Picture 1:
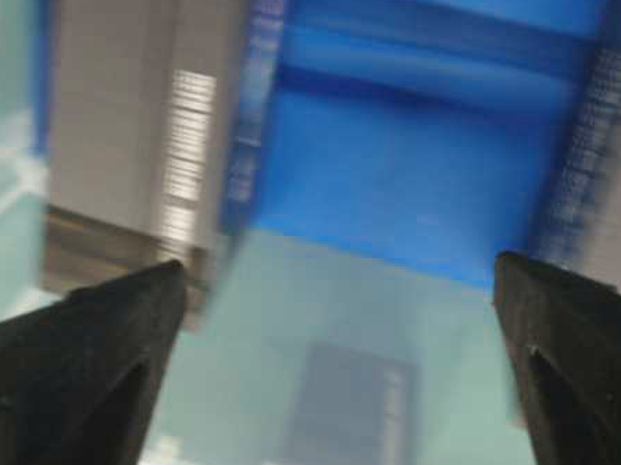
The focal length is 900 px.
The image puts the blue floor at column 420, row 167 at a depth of 0.348 meters.
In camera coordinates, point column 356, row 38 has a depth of 0.336 meters.
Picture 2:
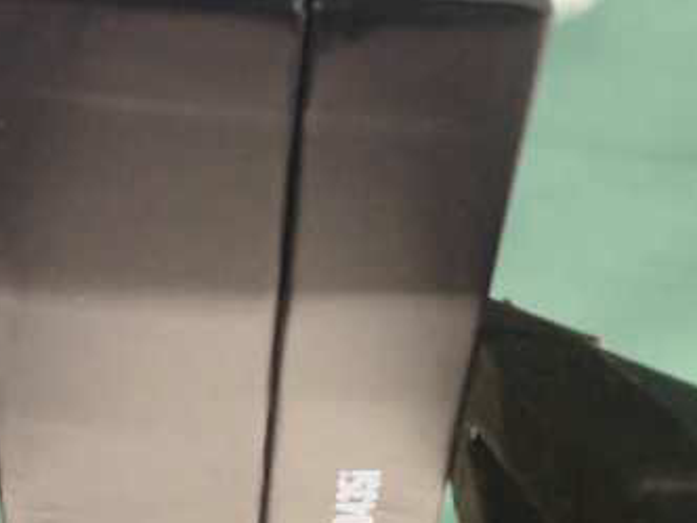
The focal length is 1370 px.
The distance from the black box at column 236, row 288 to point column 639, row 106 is 0.344 meters.
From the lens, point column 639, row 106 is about 0.450 meters away.
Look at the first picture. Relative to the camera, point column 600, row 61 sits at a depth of 0.287 meters.
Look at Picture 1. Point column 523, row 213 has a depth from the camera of 0.347 meters.
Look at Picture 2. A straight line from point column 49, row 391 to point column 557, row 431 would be 0.050 meters long.
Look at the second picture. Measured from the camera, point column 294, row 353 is 0.134 meters away.
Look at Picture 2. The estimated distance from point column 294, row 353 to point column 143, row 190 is 0.026 meters.
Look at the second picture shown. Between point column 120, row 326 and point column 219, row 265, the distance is 0.012 meters.
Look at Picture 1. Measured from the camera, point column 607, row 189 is 0.247 meters away.
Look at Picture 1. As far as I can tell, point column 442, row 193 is 0.350 meters from the camera.
